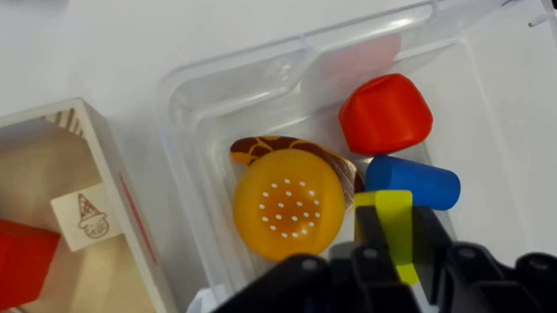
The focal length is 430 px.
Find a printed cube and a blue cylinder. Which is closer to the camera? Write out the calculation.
Printed cube: pixel (88, 217), depth ≈ 22.9 cm
Blue cylinder: pixel (415, 181), depth ≈ 28.2 cm
Comparison: 22.9 < 28.2
Closer: printed cube
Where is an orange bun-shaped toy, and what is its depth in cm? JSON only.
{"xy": [289, 203], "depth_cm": 25.8}
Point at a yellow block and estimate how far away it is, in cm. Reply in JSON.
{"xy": [395, 219], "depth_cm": 16.5}
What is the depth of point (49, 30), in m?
0.254
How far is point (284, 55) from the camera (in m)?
0.179
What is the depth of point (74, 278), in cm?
25.4
